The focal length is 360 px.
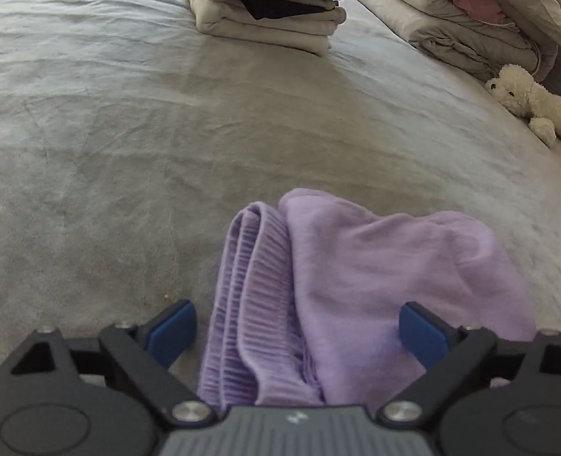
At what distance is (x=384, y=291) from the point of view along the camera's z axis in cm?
15.7

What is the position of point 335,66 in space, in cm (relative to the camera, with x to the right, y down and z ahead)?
(6.7, -20.0, 41.2)

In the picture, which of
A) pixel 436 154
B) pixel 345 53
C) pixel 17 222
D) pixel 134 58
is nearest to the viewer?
pixel 17 222

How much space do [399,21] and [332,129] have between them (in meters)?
0.62

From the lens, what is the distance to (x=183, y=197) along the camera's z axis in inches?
7.55

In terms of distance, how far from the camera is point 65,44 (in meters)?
0.26

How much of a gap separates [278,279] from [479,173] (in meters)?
0.32

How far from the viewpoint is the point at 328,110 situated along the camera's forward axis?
31.9 cm

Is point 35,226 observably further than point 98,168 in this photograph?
No

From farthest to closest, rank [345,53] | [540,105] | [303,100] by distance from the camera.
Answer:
[540,105]
[345,53]
[303,100]

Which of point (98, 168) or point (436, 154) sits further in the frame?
point (436, 154)

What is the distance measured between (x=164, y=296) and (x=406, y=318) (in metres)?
0.10

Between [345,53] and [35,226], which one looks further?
[345,53]

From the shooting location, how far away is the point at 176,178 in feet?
0.65

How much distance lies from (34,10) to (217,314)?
41.0cm

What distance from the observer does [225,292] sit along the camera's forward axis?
149 millimetres

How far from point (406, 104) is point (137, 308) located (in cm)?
39.7

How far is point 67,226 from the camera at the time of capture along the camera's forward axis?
0.15 m

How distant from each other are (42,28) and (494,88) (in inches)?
32.81

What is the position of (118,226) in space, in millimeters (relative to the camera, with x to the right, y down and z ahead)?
(-80, 0, 165)

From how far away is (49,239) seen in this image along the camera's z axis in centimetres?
14.5

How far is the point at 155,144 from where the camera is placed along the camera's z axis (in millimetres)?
211

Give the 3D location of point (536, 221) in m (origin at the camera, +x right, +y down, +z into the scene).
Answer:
(0.297, -0.006, 0.344)
